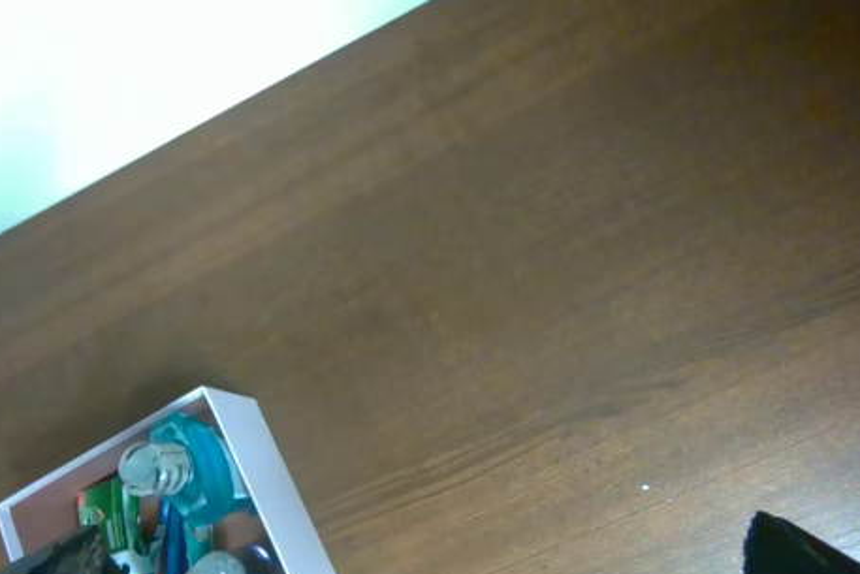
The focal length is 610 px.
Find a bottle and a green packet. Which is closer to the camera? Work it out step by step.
Bottle: at (175, 467), depth ≈ 36.4 cm
Green packet: at (110, 507), depth ≈ 50.6 cm
Depths: 36.4 < 50.6
Closer: bottle
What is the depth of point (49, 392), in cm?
58.0
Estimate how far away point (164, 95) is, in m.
0.564
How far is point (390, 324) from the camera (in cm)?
53.0
